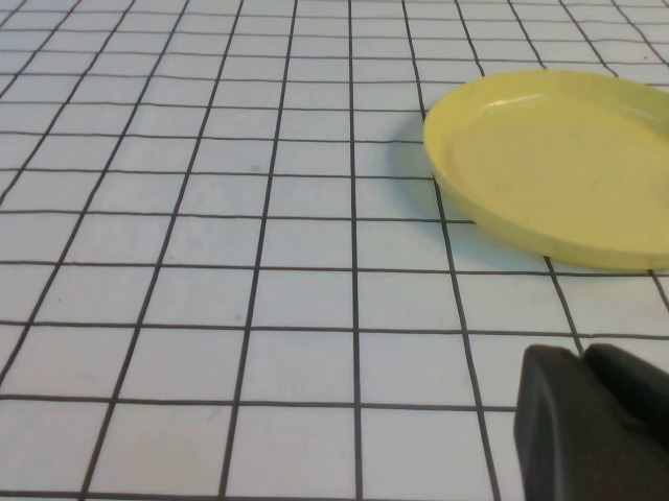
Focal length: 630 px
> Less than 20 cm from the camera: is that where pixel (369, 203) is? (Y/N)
N
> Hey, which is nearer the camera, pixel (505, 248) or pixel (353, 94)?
Pixel (505, 248) is closest.
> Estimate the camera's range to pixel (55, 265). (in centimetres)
Close to 31.4 cm.
